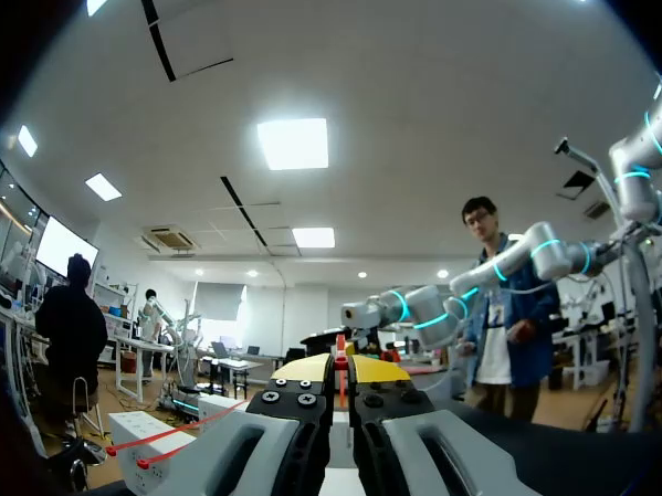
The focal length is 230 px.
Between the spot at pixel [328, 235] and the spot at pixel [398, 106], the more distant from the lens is the spot at pixel [328, 235].
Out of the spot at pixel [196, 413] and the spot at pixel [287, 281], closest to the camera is the spot at pixel [196, 413].
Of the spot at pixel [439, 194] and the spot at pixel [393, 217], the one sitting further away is the spot at pixel [393, 217].
